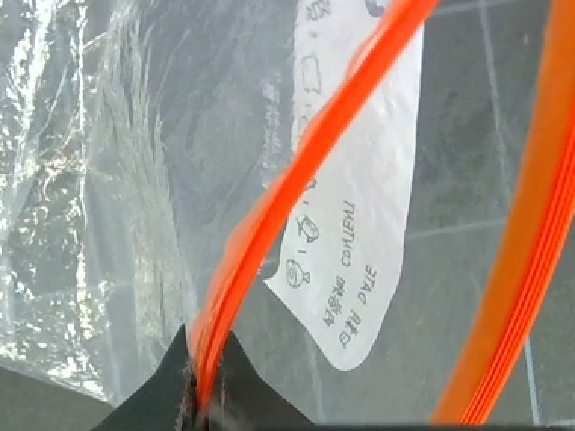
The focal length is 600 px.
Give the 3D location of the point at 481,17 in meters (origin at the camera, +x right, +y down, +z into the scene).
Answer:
(0.095, -0.097, 0.313)

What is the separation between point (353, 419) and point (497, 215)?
129 millimetres

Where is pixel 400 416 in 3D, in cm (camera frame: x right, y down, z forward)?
(5.9, 10.6, 31.3)

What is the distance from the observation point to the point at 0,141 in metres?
0.295

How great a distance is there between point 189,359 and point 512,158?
239mm

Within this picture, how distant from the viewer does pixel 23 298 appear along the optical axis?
0.968 feet

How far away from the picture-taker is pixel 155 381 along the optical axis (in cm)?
10.7

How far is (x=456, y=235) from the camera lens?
12.27 inches

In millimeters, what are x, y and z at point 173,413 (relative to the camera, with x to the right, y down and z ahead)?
(-18, 31, 90)

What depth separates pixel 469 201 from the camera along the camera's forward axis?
31.2cm

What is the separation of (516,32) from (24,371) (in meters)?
0.306

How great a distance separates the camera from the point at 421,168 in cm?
31.1

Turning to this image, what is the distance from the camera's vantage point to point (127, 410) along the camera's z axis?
0.092 meters

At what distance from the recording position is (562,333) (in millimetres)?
314

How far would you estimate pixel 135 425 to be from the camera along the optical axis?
0.085m

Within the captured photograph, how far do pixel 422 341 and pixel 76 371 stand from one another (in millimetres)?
182

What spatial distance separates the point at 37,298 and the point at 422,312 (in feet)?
0.655

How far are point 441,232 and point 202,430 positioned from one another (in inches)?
9.31
